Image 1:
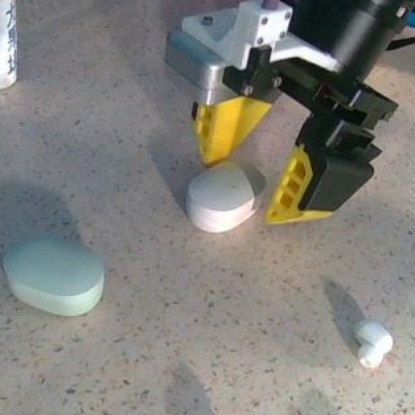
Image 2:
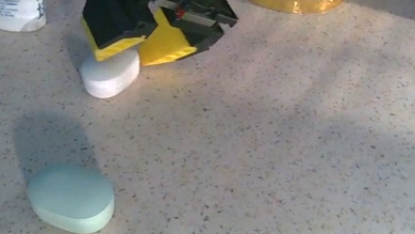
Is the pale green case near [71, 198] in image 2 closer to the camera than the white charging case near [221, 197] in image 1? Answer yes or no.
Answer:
yes
